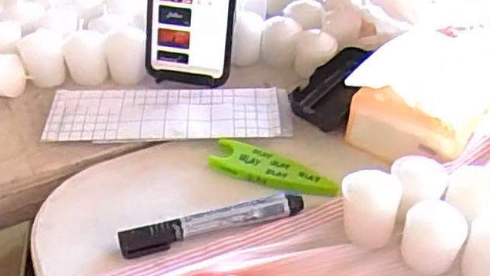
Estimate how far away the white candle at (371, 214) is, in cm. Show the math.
Edges: (371, 169), (371, 249)
Real size parallel to the image plane: about 5.7 cm
Apparent size = 249 - 169 = 80 px
Focal length: about 570 px
Distance from the camera = focal length * real size / apparent size = 570 * 5.7 / 80 = 40.6 cm
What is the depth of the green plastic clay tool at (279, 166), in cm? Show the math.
Edges: (209, 155), (337, 194)
Real size parallel to the image plane: about 10.6 cm
Apparent size = sqrt((337 - 209)^2 + (194 - 155)^2) = 134 px
Distance from the camera = focal length * real size / apparent size = 570 * 10.6 / 134 = 45.1 cm
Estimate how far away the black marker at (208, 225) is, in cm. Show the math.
Edges: (119, 246), (303, 200)
Real size parallel to the image plane: about 13.6 cm
Apparent size = sqrt((303 - 119)^2 + (246 - 200)^2) = 190 px
Distance from the camera = focal length * real size / apparent size = 570 * 13.6 / 190 = 40.8 cm
